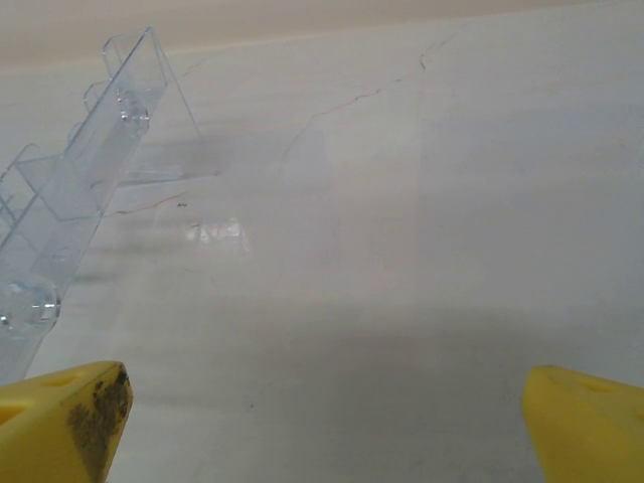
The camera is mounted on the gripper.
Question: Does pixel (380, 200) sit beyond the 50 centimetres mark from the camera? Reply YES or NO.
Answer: NO

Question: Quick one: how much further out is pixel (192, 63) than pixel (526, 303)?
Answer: 21.7 centimetres

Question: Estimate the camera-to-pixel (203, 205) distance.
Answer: 25.2 centimetres

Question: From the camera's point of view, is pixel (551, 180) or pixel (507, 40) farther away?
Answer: Pixel (507, 40)

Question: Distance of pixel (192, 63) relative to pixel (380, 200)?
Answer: 27.7 centimetres

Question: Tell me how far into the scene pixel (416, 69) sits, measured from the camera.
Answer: 32.0 centimetres

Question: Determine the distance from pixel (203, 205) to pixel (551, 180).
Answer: 20.8 centimetres

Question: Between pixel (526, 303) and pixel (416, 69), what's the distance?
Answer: 22.1 centimetres

